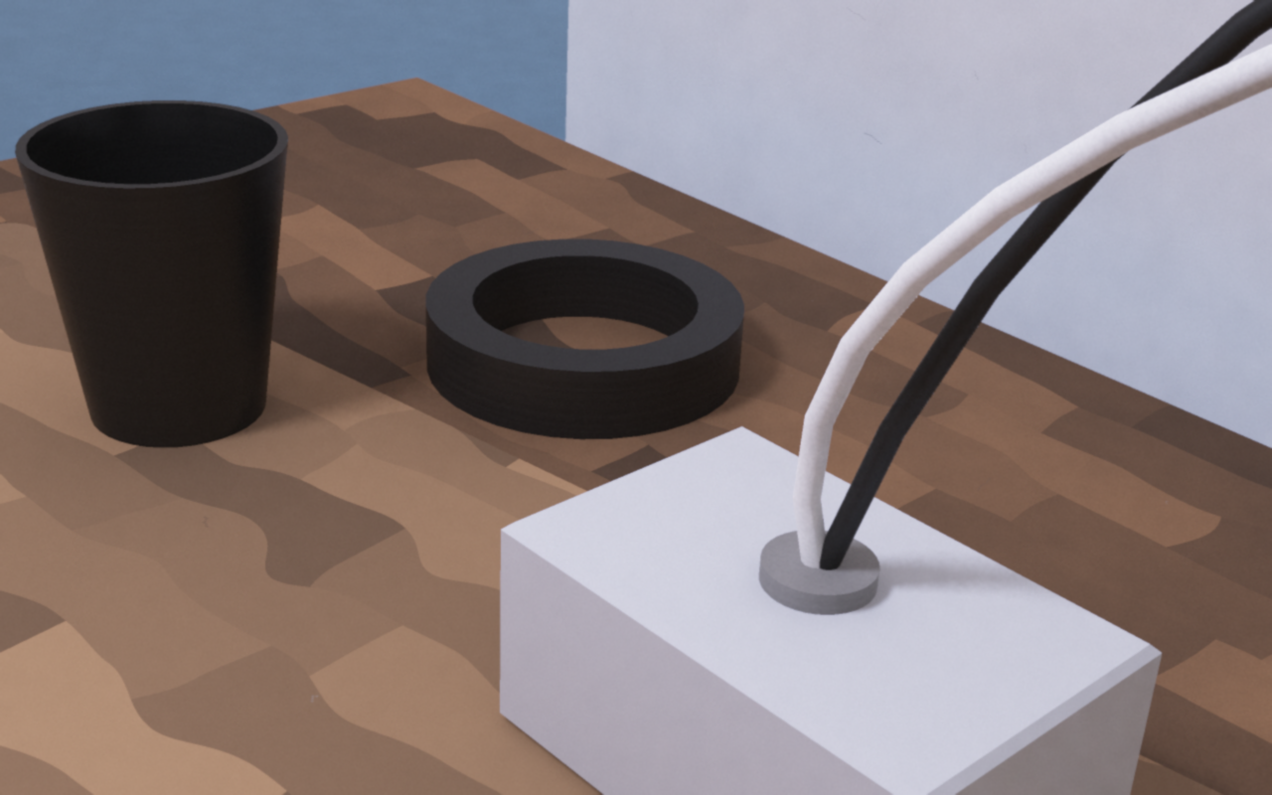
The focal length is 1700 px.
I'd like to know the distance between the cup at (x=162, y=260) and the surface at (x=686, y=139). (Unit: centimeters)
The distance is about 44.6 centimetres.
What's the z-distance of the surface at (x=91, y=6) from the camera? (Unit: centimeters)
316.3 centimetres, roughly.
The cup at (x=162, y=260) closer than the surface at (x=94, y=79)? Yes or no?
yes
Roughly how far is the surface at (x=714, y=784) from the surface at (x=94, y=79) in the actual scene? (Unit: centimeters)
Looks like 265.4 centimetres.
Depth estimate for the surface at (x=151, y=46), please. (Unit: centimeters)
About 295.4 centimetres.
